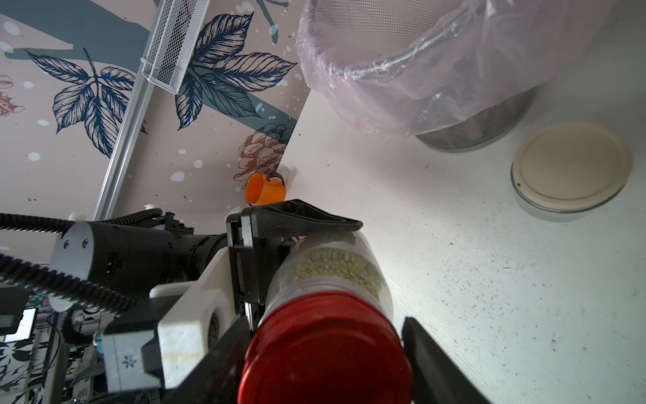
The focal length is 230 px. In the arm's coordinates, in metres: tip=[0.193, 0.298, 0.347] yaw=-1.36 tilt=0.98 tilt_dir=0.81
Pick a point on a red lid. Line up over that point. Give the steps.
Red lid: at (326, 352)
Spot straight below the gripper: (325, 329)
Offset right in the image ≈ 0.017 m
Offset up in the image ≈ -0.001 m
Image right, in the arm's axes = (cos(yaw), sin(yaw)) = (cos(-1.36), sin(-1.36)) = (0.209, -0.978)
Image up, in the arm's axes = (-sin(yaw), cos(yaw)) = (0.978, 0.209)
Move = offset right × image right + offset up × image up = 0.017 × (0.209, -0.978) + (-0.001) × (0.978, 0.209) = (0.003, -0.017) m
Goal = tip + move = (0.193, 0.298) + (0.003, -0.017) = (0.196, 0.281) m
Distance to move = √(0.003² + (-0.017)²) = 0.017 m
Already lined up (within 0.02 m)? 0.017 < 0.02, so yes
